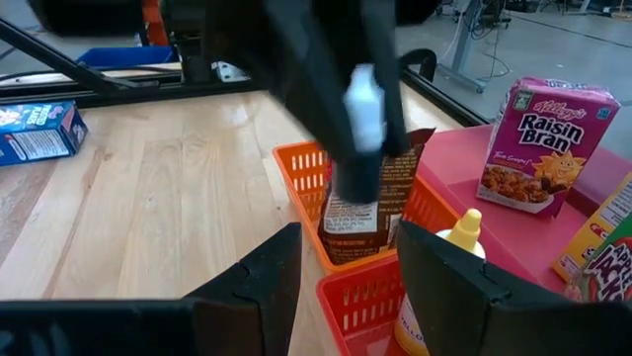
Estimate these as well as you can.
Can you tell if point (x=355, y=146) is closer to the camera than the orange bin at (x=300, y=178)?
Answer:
Yep
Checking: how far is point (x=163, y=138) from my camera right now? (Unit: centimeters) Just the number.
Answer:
42.5
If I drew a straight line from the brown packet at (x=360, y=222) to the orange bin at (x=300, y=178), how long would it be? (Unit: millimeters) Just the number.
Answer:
116
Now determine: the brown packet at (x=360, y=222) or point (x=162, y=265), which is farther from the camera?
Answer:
point (x=162, y=265)
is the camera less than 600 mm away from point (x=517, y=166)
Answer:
Yep
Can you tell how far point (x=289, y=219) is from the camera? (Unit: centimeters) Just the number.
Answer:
31.4
